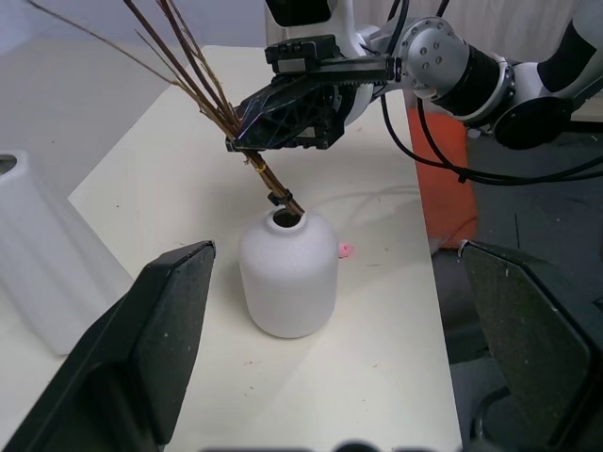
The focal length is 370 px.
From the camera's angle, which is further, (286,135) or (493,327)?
(286,135)

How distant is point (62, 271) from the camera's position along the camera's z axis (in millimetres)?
227

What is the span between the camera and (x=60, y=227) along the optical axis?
0.221 meters

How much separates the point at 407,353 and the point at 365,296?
0.056m

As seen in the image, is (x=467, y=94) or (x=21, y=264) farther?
(x=467, y=94)

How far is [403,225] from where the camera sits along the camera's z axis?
359 mm

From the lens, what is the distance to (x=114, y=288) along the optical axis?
0.268 m

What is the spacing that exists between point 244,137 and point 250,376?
6.53 inches

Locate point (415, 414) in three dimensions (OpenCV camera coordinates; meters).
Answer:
(0.073, 0.121, 0.237)

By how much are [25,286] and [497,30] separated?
57.84 inches

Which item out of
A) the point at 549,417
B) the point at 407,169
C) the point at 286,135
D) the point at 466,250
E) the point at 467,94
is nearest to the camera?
the point at 549,417

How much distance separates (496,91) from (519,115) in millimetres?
31

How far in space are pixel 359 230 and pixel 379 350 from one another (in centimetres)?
12.4

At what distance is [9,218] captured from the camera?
19.7cm

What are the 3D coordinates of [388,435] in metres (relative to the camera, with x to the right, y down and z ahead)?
(0.053, 0.129, 0.228)

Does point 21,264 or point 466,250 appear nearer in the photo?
point 466,250

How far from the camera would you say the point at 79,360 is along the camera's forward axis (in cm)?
5.9

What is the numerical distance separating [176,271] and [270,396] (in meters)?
0.199

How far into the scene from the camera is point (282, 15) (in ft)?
0.780

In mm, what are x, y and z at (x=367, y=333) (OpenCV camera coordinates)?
(49, 80, 278)

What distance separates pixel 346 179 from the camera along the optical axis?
41.4 cm

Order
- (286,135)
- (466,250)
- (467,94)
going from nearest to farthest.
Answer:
(466,250), (286,135), (467,94)

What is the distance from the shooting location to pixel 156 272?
7.6 centimetres
